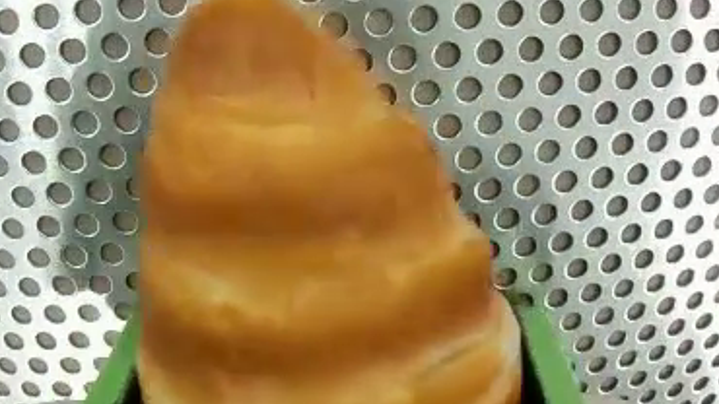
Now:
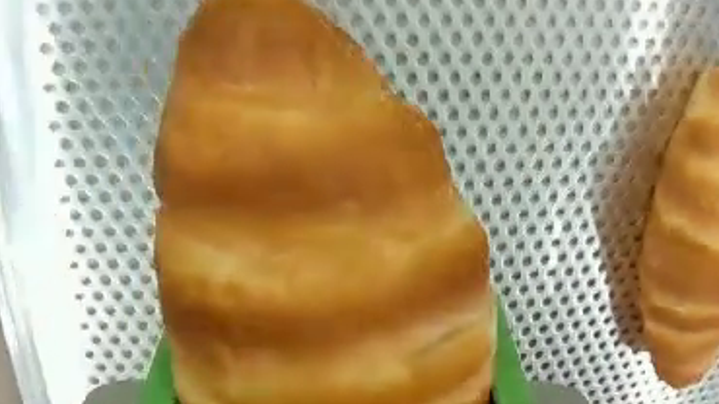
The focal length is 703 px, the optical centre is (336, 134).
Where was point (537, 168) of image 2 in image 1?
[654, 149]
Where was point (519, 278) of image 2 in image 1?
[622, 343]
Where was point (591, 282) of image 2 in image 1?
out of view
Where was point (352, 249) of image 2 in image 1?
moved
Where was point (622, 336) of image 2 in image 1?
out of view
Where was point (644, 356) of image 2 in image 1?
out of view
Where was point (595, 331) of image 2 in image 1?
out of view
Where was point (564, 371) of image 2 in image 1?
out of view
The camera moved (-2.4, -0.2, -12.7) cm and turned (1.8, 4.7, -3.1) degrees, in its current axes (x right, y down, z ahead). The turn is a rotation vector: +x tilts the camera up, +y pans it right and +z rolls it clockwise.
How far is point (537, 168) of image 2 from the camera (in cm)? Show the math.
Same point in image 1: (654, 149)
Lens distortion: too large to triangulate
Depth ≈ 26.9 cm
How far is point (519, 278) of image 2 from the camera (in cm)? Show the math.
Same point in image 1: (622, 343)
Lens distortion: too large to triangulate
Depth ≈ 28.2 cm
